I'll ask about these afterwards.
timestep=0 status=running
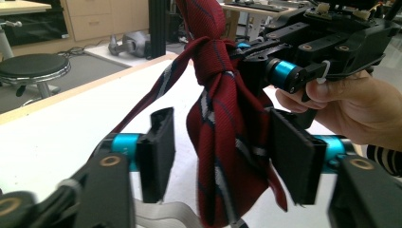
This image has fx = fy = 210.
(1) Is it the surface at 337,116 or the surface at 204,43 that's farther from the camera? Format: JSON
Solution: {"result": "surface at 337,116"}
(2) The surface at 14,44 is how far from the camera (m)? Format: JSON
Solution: {"result_m": 2.048}
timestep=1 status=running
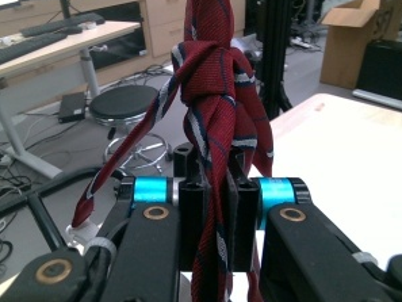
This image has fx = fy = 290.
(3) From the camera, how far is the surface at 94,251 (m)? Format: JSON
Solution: {"result_m": 0.062}
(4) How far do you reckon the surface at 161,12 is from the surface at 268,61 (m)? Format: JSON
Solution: {"result_m": 1.708}
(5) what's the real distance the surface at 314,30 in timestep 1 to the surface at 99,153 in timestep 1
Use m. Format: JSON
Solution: {"result_m": 2.823}
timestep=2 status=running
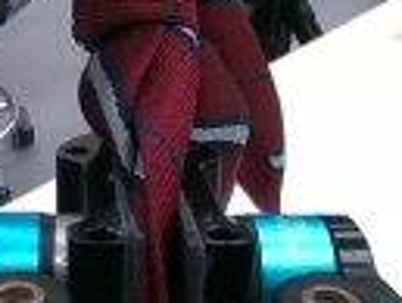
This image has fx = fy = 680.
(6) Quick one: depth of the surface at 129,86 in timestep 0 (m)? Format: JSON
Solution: {"result_m": 0.466}
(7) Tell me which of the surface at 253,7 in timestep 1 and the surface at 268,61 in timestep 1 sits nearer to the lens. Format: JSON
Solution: {"result": "surface at 268,61 in timestep 1"}
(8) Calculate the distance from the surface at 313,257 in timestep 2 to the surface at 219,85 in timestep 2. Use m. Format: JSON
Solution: {"result_m": 0.030}
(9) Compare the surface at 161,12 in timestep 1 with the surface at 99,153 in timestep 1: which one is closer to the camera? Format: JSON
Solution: {"result": "surface at 99,153 in timestep 1"}
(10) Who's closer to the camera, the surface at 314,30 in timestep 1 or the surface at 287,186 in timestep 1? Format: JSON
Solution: {"result": "surface at 287,186 in timestep 1"}
